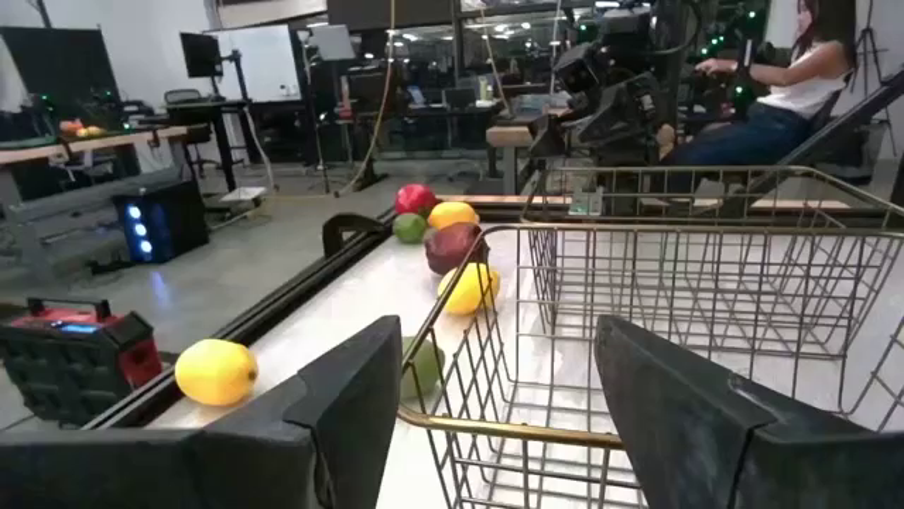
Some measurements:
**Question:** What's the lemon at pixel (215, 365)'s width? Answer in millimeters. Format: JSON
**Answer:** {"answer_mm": 62}

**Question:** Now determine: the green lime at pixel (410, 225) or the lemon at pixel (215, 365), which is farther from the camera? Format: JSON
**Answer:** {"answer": "green lime"}

